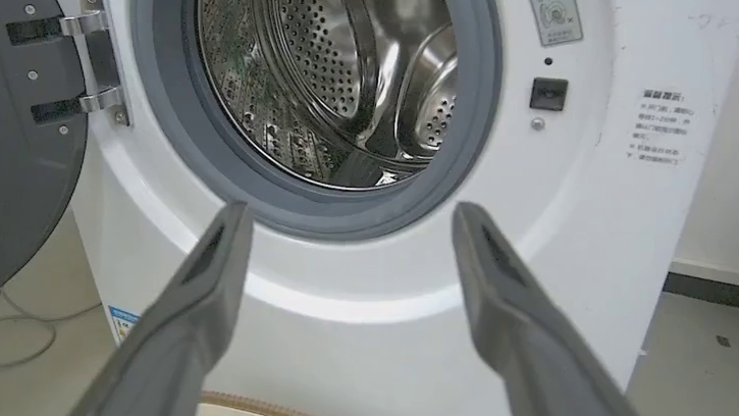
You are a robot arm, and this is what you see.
So how far away from us is the metal hinge at pixel (101, 100) in this picture? Roughly is fine. Answer: 47 centimetres.
camera to pixel (112, 287) distance pls
Roughly is fine. Answer: 63 centimetres.
Measure the straight-line distance from the metal hinge at pixel (101, 100) to pixel (105, 332). Roughly is fine. Answer: 50 centimetres.
How far is pixel (105, 332) from where the picture was taken? Roughly is fine. Answer: 82 centimetres.
I'm trying to figure out how much farther back pixel (183, 108) is than pixel (171, 356). Any idea? Roughly is fine. Answer: 42 centimetres.
